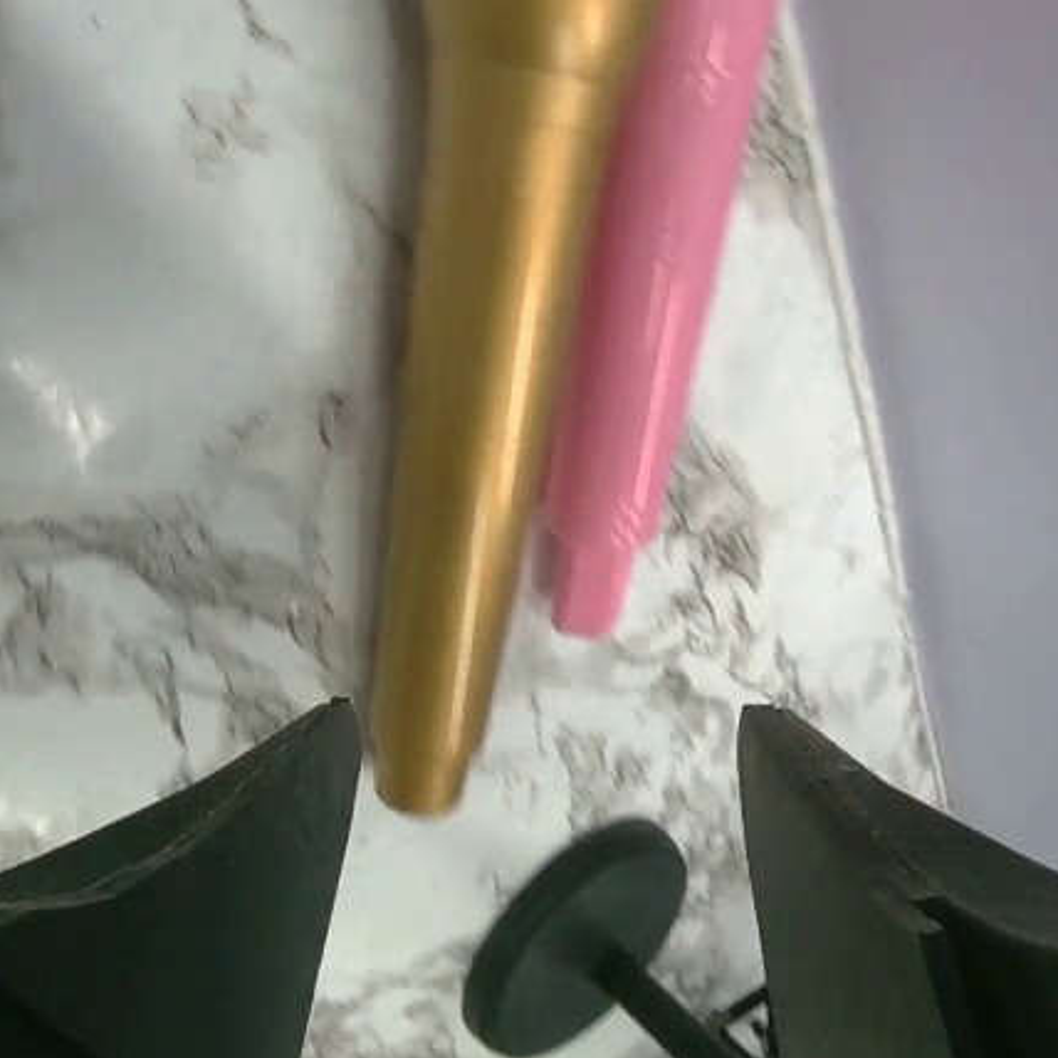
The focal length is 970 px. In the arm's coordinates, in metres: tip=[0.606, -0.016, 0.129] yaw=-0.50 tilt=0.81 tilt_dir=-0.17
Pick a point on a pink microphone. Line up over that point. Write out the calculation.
Pink microphone: pixel (693, 97)
Spot straight below the gripper: (241, 499)
Gap right in the image: about 0.097 m
Gap up in the image: about 0.070 m
Image right, in the arm's axes = (cos(yaw), sin(yaw)) = (cos(-0.50), sin(-0.50)) = (0.878, -0.479)
Image up, in the arm's axes = (-sin(yaw), cos(yaw)) = (0.479, 0.878)
Move = gap right * image right + gap up * image up = 0.097 * (0.878, -0.479) + 0.070 * (0.479, 0.878) = (0.119, 0.015) m
Target = tip + move = (0.606, -0.016) + (0.119, 0.015) = (0.725, -0.001) m
Length of the move = sqrt(0.119^2 + 0.015^2) = 0.120 m
Already lined up (within 0.02 m)? 0.120 >= 0.02, so no
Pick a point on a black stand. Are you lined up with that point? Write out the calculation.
Black stand: pixel (567, 957)
Spot straight below the gripper: (241, 499)
Gap right in the image: about 0.073 m
Gap up in the image: about -0.225 m
Image right, in the arm's axes = (cos(yaw), sin(yaw)) = (cos(-0.50), sin(-0.50)) = (0.878, -0.479)
Image up, in the arm's axes = (-sin(yaw), cos(yaw)) = (0.479, 0.878)
Move = gap right * image right + gap up * image up = 0.073 * (0.878, -0.479) + (-0.225) * (0.479, 0.878) = (-0.044, -0.233) m
Target = tip + move = (0.606, -0.016) + (-0.044, -0.233) = (0.562, -0.249) m
Length of the move = sqrt((-0.044)^2 + (-0.233)^2) = 0.237 m
Lined up (within 0.02 m)? 0.237 >= 0.02, so no
